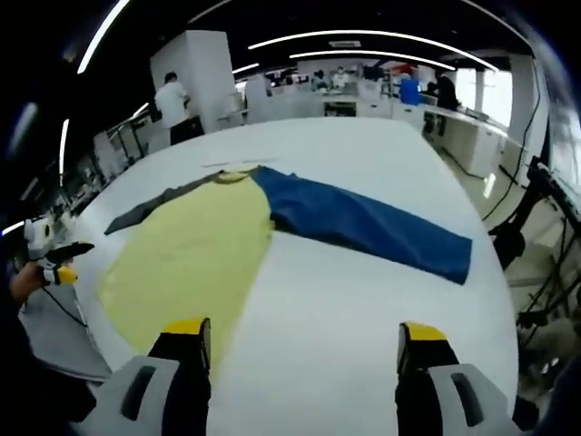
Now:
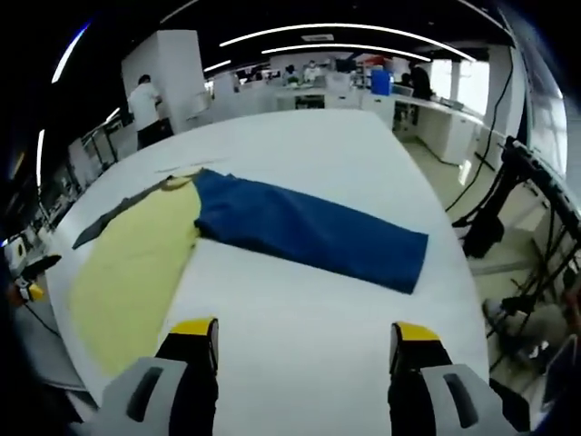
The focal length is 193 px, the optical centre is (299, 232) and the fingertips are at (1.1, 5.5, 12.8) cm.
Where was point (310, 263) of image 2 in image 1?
[387, 258]
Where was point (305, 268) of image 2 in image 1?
[384, 262]
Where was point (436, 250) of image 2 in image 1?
[478, 253]
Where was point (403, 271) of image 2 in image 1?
[456, 267]
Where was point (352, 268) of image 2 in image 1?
[419, 262]
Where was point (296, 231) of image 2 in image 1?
[369, 229]
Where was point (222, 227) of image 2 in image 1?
[301, 222]
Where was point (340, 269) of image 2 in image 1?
[411, 263]
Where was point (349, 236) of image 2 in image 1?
[412, 236]
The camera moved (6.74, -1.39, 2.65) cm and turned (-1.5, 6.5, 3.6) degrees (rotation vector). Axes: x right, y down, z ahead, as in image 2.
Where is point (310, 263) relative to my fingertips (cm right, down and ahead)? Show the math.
Match in image 1: (387, 258)
Lens distortion: too large to triangulate
Depth: about 19.1 cm
Right of the camera = (x - centre x) * depth / focal length = (310 - 299) * 19.1 / 193 = 1.1 cm
Down from the camera = (y - centre y) * depth / focal length = (263 - 232) * 19.1 / 193 = 3.1 cm
Offset = (right, down, depth) - fingertips = (1.1, 3.1, 19.1) - (1.1, 5.5, 12.8) = (0.0, -2.4, 6.3) cm
Would closing now pinch that exact spot? no
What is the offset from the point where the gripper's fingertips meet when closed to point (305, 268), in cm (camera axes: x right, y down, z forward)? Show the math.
Match in image 1: (384, 262)
Lens distortion: too large to triangulate
Depth: about 18.8 cm
Right of the camera = (x - centre x) * depth / focal length = (305 - 299) * 18.8 / 193 = 0.6 cm
Down from the camera = (y - centre y) * depth / focal length = (268 - 232) * 18.8 / 193 = 3.5 cm
Offset = (right, down, depth) - fingertips = (0.6, 3.5, 18.8) - (1.1, 5.5, 12.8) = (-0.5, -2.0, 6.0) cm
Would closing now pinch that exact spot? no
